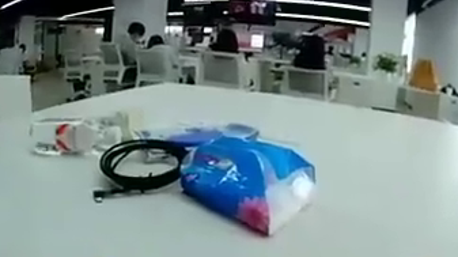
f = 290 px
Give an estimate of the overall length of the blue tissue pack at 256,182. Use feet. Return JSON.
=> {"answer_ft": 0.5}
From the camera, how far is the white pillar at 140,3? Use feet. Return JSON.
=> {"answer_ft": 16.4}
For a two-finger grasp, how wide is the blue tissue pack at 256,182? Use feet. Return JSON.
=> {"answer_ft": 0.3}
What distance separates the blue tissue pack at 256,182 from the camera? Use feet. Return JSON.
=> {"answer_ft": 1.0}
